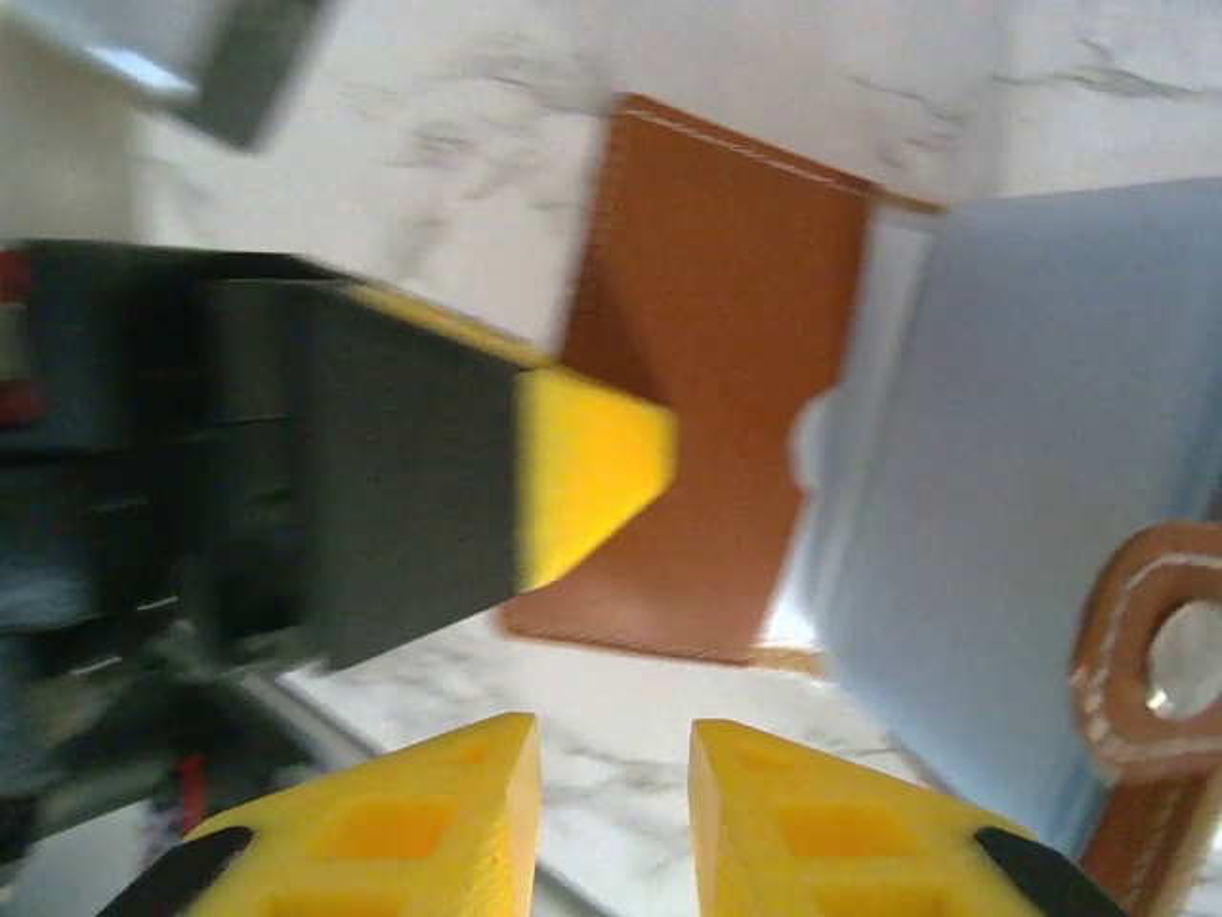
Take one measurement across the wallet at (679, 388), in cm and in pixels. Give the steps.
Real size ~ 5.3 cm
Endpoints: (564, 363), (799, 415)
Size in pixels = sqrt((799 - 564)**2 + (415 - 363)**2) = 241 px
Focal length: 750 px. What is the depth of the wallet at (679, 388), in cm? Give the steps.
Depth = focal length * real size / size in pixels = 750 * 5.3 / 241 = 16.5 cm
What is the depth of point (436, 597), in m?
0.115
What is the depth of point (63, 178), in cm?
41.4
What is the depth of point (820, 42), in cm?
16.6
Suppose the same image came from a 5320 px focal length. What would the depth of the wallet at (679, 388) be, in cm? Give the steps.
Depth = focal length * real size / size in pixels = 5320 * 5.3 / 241 = 117.0 cm
